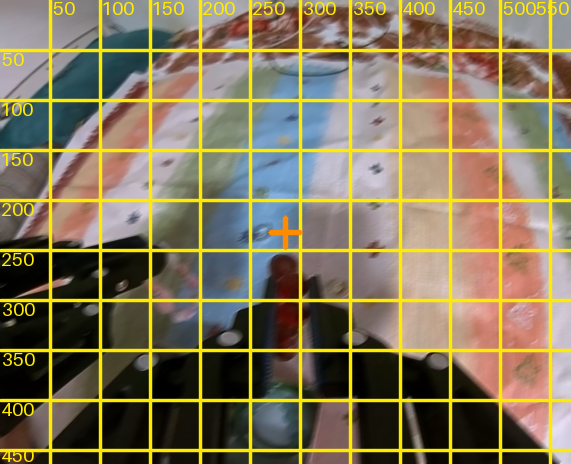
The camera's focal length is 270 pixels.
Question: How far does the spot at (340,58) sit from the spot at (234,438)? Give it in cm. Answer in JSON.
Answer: {"result_cm": 71.9}

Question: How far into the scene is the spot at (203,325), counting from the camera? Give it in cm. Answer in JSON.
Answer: {"result_cm": 26.0}

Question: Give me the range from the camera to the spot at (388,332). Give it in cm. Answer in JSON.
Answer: {"result_cm": 22.8}

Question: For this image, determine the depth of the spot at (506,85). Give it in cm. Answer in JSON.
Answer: {"result_cm": 42.9}

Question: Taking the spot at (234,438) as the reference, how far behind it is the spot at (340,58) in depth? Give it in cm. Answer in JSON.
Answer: {"result_cm": 35.3}

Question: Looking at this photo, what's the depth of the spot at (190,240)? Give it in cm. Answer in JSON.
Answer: {"result_cm": 32.2}

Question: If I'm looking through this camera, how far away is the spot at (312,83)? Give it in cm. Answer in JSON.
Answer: {"result_cm": 48.5}

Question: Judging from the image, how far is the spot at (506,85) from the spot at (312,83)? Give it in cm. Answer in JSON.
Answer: {"result_cm": 50.3}

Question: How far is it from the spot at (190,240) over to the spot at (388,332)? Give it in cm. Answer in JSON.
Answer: {"result_cm": 24.7}

